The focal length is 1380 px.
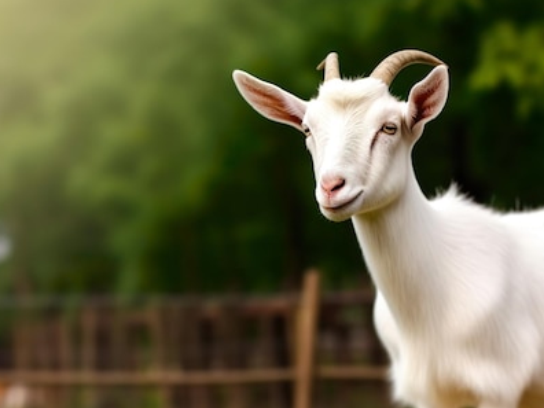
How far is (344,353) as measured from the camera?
1581cm

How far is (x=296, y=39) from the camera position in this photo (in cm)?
1512

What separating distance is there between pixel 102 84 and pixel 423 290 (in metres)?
14.0

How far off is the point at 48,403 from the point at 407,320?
15520 mm

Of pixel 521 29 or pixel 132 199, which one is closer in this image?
pixel 521 29

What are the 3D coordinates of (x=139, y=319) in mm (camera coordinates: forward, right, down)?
(16705, -1593, 1388)

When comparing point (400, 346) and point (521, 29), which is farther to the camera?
point (521, 29)

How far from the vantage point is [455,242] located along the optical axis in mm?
4157

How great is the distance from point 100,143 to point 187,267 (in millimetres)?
2744

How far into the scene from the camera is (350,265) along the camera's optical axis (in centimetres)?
1955

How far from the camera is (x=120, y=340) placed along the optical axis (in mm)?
16837

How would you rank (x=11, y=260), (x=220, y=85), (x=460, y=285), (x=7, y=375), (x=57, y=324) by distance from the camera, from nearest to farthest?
(x=460, y=285), (x=7, y=375), (x=220, y=85), (x=57, y=324), (x=11, y=260)

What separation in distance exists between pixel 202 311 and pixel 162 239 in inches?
136

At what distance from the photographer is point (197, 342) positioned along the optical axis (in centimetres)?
1613

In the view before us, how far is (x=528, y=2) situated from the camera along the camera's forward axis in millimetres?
15370

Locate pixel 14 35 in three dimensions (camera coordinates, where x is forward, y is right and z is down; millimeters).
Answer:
(22423, -4135, -2714)

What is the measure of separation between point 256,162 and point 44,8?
6423 millimetres

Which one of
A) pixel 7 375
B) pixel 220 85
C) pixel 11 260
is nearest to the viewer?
pixel 7 375

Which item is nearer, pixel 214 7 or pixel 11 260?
pixel 214 7

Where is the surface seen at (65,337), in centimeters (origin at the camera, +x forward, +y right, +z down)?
(1766, -262, 169)

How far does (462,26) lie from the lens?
1589cm

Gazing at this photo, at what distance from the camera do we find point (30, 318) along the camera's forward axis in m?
21.3

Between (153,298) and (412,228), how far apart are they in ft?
38.7
